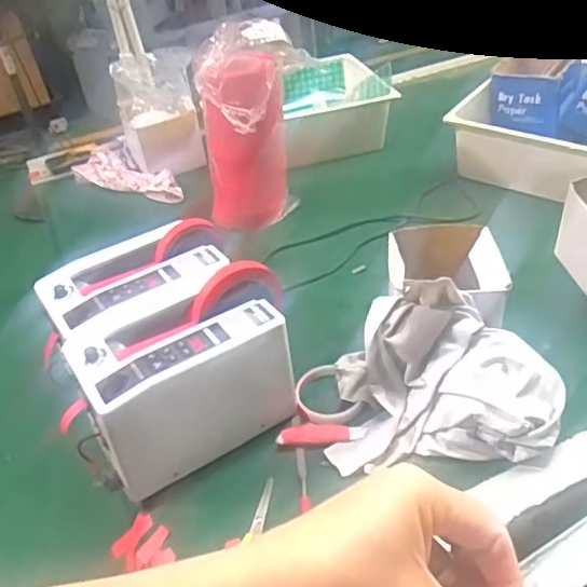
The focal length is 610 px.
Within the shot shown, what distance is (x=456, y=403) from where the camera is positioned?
641mm

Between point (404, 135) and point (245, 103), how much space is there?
51.2 cm

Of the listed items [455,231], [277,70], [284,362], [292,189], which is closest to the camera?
[284,362]

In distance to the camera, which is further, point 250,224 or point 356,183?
point 356,183

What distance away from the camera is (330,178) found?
120.3 cm

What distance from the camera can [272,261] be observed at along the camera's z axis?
36.96 inches

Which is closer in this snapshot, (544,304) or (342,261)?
(544,304)

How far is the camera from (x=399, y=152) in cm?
126.5

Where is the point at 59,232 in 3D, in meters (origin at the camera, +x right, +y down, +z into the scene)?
(-0.452, -0.118, 1.179)

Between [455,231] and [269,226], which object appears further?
[269,226]

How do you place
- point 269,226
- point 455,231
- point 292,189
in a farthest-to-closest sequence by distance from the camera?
point 292,189 → point 269,226 → point 455,231

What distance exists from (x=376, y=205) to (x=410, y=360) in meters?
0.536

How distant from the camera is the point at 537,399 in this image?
2.032ft

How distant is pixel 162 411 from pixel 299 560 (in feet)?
1.419

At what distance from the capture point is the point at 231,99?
0.899 meters

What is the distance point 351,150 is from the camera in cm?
123.2

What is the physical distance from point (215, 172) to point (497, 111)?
56.1 cm

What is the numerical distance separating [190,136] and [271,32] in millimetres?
406

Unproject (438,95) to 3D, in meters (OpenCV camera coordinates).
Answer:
(0.340, -0.464, 1.430)

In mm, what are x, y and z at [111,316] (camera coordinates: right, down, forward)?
(-202, 26, 676)

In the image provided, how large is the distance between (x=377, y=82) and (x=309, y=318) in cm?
60.3

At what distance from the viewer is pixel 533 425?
60.8 cm

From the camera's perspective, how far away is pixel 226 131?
0.923 metres
